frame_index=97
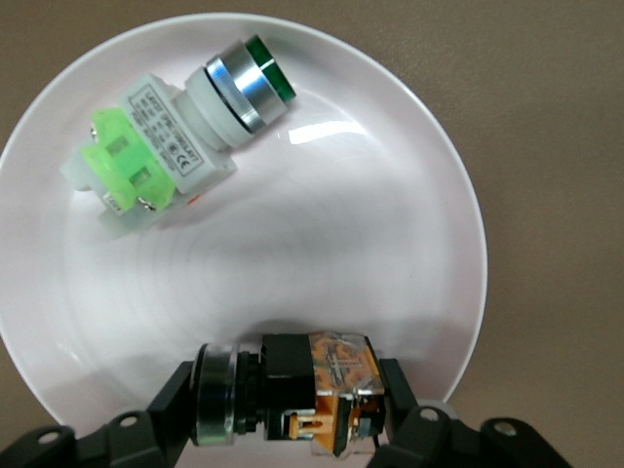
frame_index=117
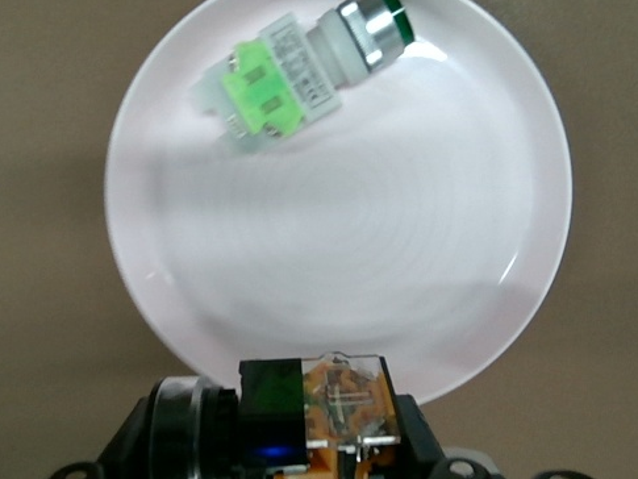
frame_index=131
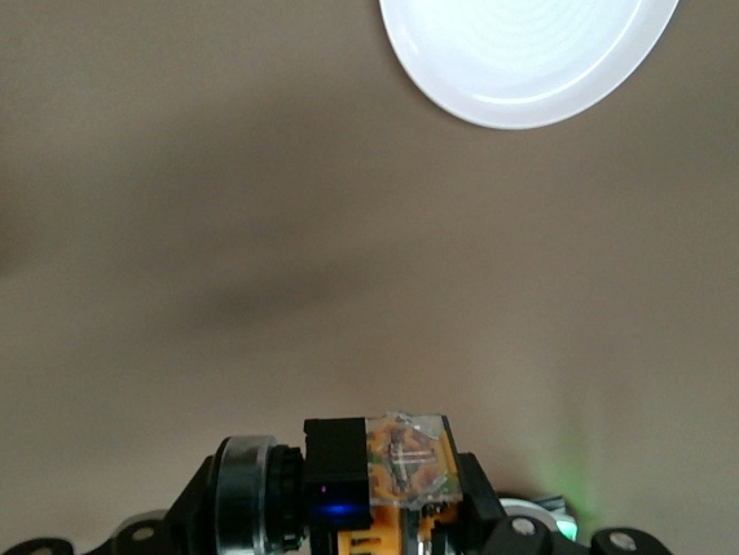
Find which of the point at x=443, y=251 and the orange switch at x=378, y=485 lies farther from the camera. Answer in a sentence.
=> It's the point at x=443, y=251.
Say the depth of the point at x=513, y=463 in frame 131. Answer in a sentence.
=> I'd say 521 mm.
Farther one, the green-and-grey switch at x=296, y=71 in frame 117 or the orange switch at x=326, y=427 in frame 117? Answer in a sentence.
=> The green-and-grey switch lies farther out.
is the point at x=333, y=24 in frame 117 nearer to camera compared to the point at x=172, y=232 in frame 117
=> Yes
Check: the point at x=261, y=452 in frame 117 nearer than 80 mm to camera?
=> No
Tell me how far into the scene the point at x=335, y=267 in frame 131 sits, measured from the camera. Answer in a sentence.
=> I'd say 404 mm.
